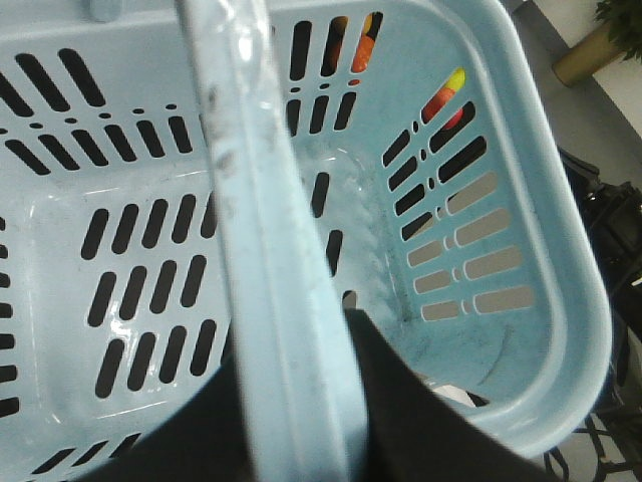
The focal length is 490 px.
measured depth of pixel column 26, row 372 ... 0.288m
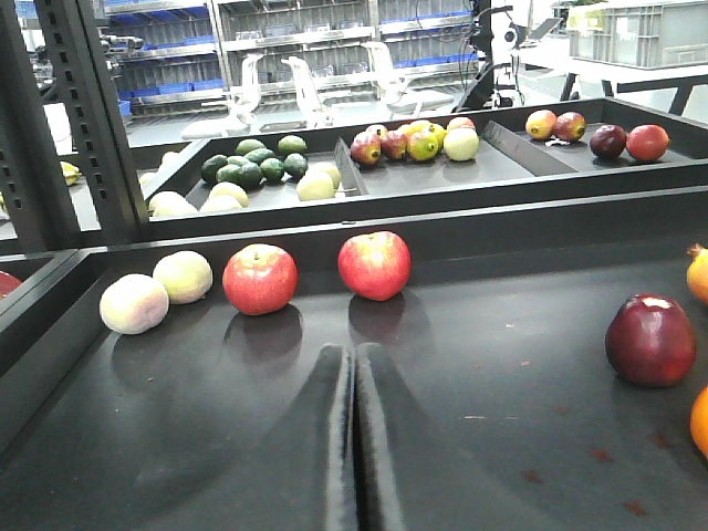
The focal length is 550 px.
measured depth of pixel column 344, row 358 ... 0.117m
